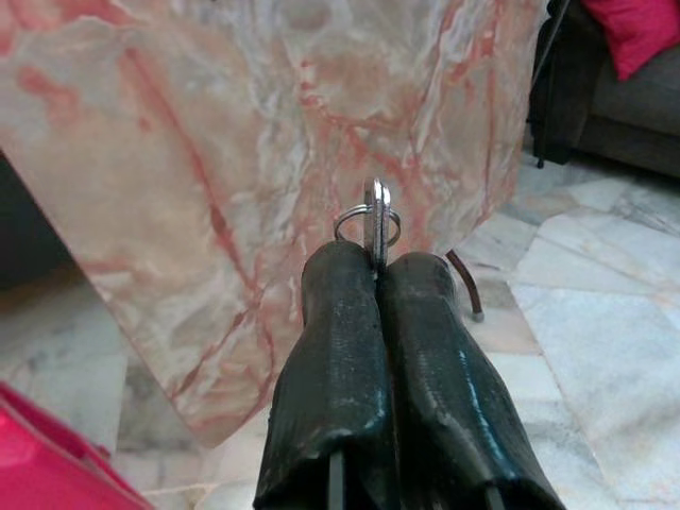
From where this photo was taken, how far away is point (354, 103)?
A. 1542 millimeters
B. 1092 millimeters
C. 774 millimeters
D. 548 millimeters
D
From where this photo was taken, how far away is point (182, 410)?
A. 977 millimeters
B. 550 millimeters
B
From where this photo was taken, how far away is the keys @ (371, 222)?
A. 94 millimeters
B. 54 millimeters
A
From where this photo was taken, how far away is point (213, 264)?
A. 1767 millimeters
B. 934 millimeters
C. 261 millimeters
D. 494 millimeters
D
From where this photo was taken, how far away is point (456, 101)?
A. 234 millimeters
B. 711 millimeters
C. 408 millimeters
B
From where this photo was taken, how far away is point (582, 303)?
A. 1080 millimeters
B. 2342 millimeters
A
